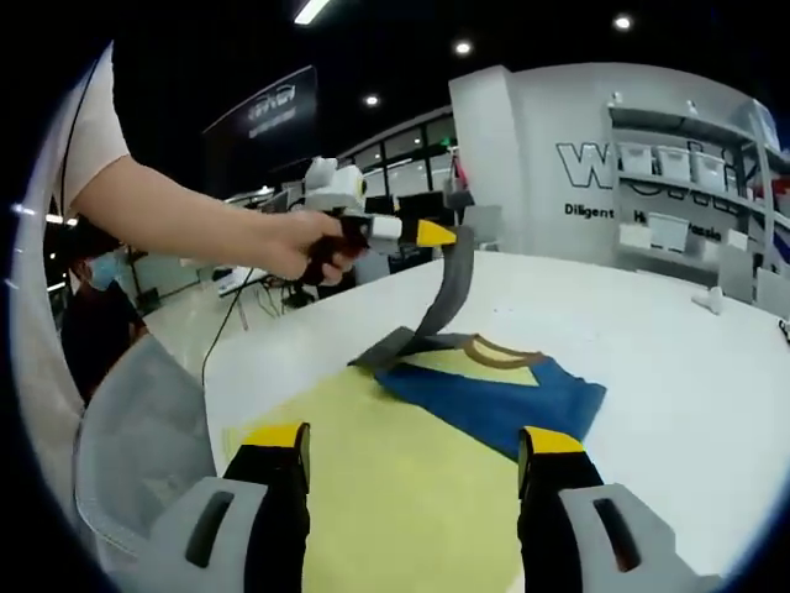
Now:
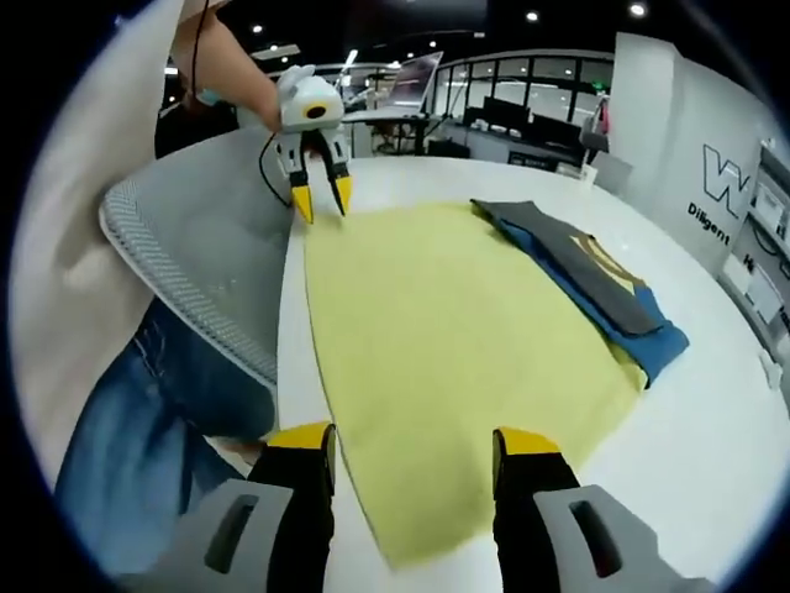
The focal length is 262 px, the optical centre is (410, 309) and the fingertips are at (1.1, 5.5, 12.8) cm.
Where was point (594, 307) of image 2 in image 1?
[495, 430]
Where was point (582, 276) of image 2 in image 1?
[474, 401]
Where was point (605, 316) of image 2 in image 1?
[508, 435]
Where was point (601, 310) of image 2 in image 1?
[503, 431]
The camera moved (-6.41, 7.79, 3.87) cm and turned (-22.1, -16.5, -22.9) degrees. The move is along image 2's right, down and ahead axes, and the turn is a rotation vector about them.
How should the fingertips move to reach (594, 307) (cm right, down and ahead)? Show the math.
In image 1: (495, 430)
Lens distortion: too large to triangulate
Depth: about 22.6 cm
Right of the camera: about 19.3 cm
Down from the camera: about -0.3 cm
Offset = (right, down, depth) - fingertips = (19.3, -0.3, 22.6) - (1.1, 5.5, 12.8) = (18.2, -5.8, 9.8) cm
Between the fingers? no
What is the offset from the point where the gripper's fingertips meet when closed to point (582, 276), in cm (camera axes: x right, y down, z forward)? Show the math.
In image 1: (474, 401)
Lens distortion: too large to triangulate
Depth: about 25.3 cm
Right of the camera: about 19.8 cm
Down from the camera: about -3.9 cm
Offset = (right, down, depth) - fingertips = (19.8, -3.9, 25.3) - (1.1, 5.5, 12.8) = (18.7, -9.4, 12.5) cm
Between the fingers? no
